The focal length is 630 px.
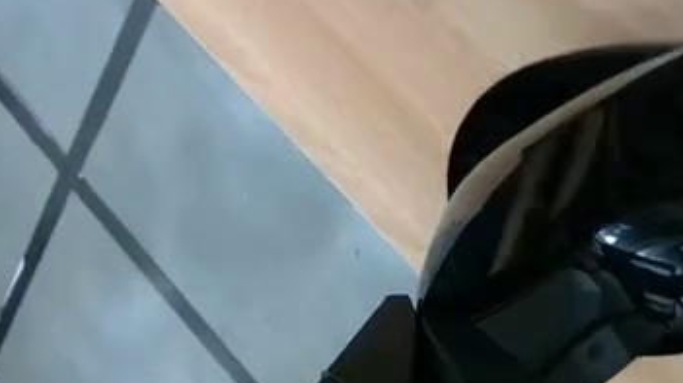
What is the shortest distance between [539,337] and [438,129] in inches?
4.04

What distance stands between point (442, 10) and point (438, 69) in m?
0.018

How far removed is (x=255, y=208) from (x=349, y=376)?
1.459m

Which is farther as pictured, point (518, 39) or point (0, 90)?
point (0, 90)

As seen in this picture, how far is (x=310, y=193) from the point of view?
142.1 centimetres

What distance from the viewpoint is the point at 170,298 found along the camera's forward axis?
1748mm

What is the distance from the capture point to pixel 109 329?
75.80 inches

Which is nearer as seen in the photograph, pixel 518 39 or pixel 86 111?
pixel 518 39

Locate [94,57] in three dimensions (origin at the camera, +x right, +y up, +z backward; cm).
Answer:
(-63.1, 34.2, -165.3)

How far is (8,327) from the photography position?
224.2 centimetres

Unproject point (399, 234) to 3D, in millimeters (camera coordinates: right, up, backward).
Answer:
(21, -15, -222)

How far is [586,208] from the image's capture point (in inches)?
4.60

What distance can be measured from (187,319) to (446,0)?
1656 millimetres

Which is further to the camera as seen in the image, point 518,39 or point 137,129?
point 137,129

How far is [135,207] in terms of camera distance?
1753 millimetres

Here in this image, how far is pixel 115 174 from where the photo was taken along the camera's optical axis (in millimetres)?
1756

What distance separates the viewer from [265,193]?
1.491 m

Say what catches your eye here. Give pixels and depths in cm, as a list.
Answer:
- round glossy black mini plate [654, 197]: 12.0 cm
